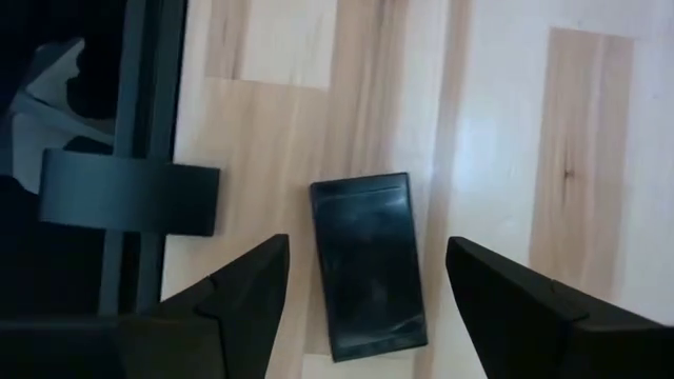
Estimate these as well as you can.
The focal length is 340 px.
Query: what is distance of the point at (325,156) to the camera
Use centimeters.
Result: 12.4
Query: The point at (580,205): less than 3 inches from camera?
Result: Nope
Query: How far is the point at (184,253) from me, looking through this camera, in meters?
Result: 0.119
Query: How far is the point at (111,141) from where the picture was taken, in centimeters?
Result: 11.5
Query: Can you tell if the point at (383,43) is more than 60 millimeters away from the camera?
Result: Yep
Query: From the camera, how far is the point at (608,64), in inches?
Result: 5.3
